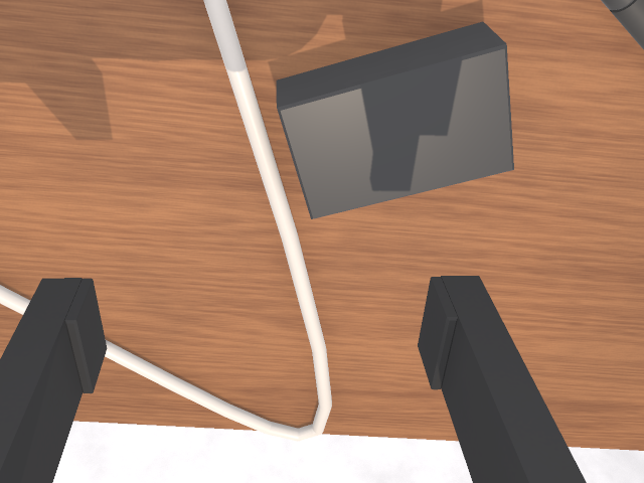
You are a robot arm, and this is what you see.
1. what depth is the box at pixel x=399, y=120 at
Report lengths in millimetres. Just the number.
162
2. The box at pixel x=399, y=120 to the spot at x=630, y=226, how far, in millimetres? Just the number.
108
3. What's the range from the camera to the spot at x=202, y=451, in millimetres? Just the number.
657
